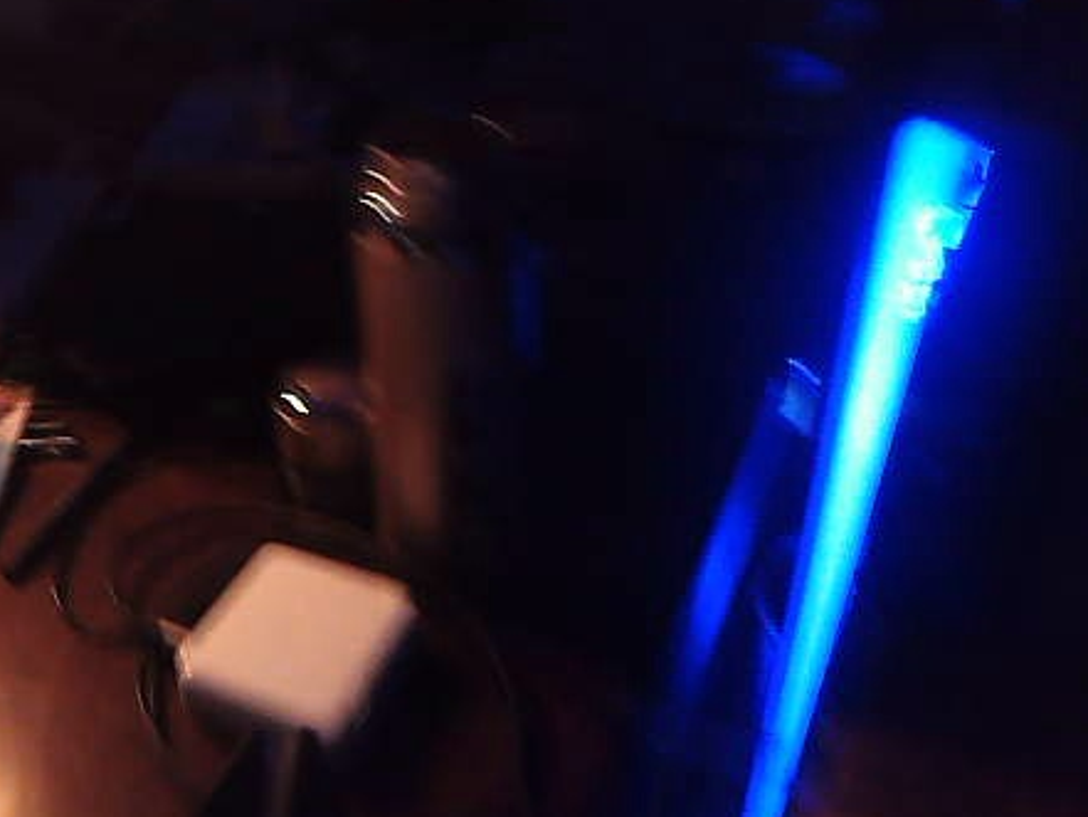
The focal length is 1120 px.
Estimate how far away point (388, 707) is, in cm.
46.1
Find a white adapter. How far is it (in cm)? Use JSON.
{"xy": [297, 645], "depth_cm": 47.4}
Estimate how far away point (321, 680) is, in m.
0.458
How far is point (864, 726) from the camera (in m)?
0.457
